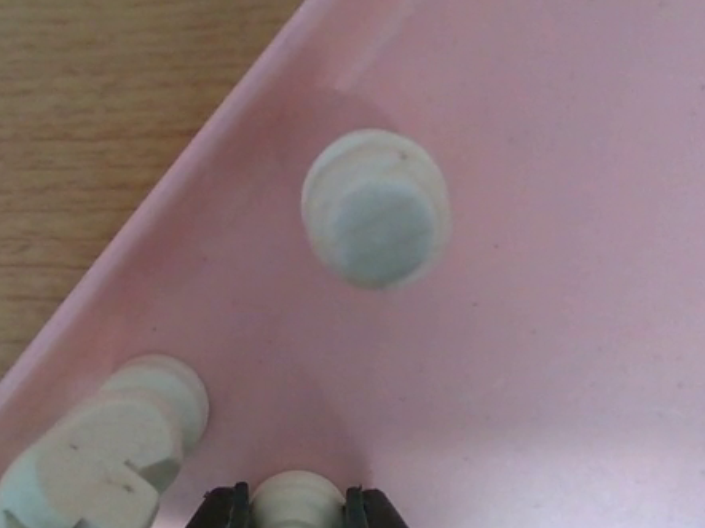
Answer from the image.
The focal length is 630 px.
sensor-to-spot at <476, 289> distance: 9.0 cm
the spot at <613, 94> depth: 8.6 cm
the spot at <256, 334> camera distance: 9.1 cm
